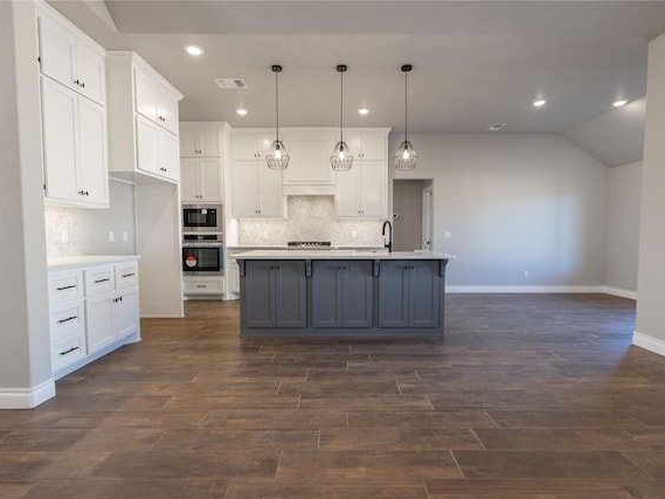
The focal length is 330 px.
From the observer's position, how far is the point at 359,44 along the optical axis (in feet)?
10.8

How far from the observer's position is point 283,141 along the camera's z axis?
6.09 metres

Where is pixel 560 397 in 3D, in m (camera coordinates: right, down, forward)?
(1.66, 1.08, 2.40)

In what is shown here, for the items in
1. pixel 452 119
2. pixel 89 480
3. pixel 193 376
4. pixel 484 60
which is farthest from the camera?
pixel 452 119

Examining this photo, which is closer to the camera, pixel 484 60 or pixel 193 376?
pixel 193 376

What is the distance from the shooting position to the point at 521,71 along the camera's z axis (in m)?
3.86

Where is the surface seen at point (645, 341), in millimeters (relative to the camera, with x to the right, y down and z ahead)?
(3199, 944, 3343)

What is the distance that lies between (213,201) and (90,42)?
9.46ft

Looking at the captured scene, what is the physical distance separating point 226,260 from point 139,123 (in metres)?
2.70

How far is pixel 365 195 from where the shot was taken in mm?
6150

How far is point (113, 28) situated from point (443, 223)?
5569mm

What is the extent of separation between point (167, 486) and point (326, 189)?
5.08 meters

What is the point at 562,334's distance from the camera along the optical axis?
12.6ft

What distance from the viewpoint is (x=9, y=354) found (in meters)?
2.32

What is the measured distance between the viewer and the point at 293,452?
5.99ft

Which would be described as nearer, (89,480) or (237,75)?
(89,480)

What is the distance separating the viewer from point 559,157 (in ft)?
20.9

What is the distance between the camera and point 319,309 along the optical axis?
389cm

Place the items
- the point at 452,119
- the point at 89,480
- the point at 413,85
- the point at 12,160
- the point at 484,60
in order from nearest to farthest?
1. the point at 89,480
2. the point at 12,160
3. the point at 484,60
4. the point at 413,85
5. the point at 452,119

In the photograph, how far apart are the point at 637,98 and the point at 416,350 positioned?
16.2 feet

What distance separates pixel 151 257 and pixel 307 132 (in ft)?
11.0

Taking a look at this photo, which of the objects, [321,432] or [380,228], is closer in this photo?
[321,432]

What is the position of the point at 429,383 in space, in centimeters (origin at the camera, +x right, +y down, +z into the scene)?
(77, 107, 264)
